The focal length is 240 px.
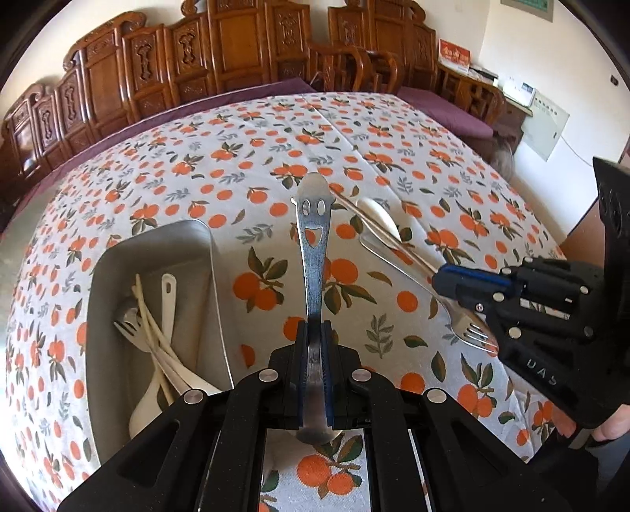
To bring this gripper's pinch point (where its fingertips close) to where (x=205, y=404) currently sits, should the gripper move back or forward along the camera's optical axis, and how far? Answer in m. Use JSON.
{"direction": "back", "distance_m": 0.068}

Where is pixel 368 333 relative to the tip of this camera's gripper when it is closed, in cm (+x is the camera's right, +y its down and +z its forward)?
(4.4, 1.8, 5.8)

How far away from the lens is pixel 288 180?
29.0 centimetres

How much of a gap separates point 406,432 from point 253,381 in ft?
0.172

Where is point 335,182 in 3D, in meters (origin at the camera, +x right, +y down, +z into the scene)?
(0.026, -0.107, 0.290)

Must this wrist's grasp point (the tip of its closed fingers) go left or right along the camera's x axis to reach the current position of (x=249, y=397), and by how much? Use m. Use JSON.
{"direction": "left", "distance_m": 0.021}

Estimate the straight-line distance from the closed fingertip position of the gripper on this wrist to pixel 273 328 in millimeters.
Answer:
68

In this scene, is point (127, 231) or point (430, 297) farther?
point (127, 231)

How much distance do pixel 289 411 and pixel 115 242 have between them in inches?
12.11

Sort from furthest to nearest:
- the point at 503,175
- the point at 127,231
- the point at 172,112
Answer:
the point at 503,175 → the point at 172,112 → the point at 127,231

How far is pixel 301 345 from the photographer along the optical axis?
9.6cm

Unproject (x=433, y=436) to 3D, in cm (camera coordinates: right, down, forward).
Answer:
(3.4, 4.8, 5.1)

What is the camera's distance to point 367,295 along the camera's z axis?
0.208m

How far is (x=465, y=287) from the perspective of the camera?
127 millimetres

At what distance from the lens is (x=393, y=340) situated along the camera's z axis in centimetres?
18.6

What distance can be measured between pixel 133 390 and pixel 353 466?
7.42 inches

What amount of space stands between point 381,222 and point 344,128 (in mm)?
253

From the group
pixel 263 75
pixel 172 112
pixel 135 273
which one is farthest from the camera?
pixel 263 75

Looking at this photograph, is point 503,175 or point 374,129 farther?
point 503,175

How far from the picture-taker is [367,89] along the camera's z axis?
60.2cm

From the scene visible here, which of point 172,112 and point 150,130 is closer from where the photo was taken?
point 150,130

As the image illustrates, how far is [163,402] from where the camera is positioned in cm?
13.5

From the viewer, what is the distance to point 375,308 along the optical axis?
0.201m

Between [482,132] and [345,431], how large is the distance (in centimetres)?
120.5

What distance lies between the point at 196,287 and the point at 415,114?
0.605 m

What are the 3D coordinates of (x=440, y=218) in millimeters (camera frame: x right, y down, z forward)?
(155, -61, 266)

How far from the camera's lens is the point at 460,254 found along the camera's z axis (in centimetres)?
23.7
